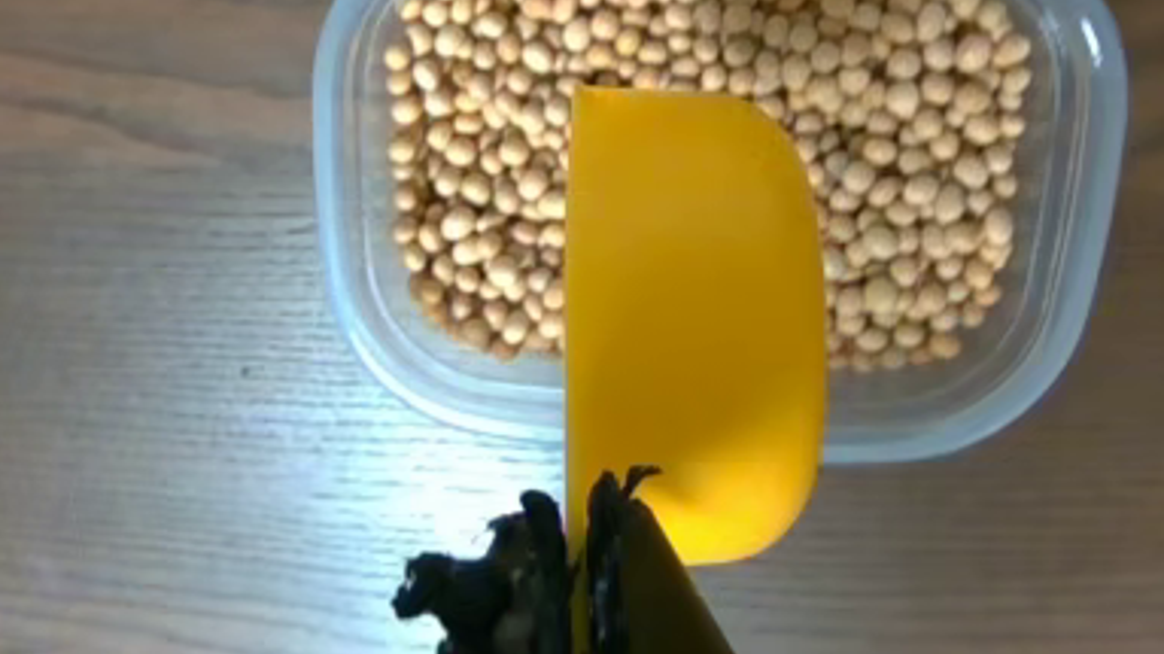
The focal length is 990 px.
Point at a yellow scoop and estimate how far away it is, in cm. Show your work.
Pixel: (694, 287)
Edges: (695, 95), (695, 564)
Span in the image = 564 - 95 = 469 px
True span ~ 5.7 cm
Depth = focal length * true span / span in the image = 990 * 5.7 / 469 = 12.0 cm
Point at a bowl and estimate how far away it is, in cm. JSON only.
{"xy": [916, 412], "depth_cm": 21.6}
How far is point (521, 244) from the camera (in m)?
0.227
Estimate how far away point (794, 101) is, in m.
0.217
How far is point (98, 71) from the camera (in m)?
0.282
